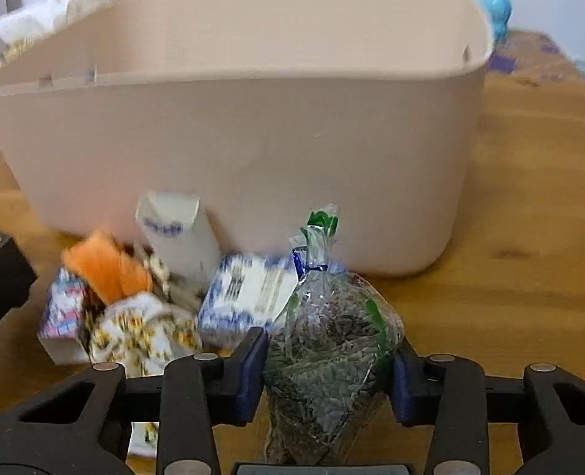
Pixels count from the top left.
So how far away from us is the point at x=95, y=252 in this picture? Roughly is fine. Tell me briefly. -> Depth: 0.22 metres.
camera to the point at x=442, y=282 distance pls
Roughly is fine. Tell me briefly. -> Depth: 0.23 metres.
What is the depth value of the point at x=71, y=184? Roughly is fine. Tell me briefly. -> It's roughly 0.23 metres from the lens.
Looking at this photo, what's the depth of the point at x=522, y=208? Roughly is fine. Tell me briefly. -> 0.27 metres, roughly.
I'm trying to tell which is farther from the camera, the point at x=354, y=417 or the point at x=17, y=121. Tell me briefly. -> The point at x=17, y=121 is the more distant one.
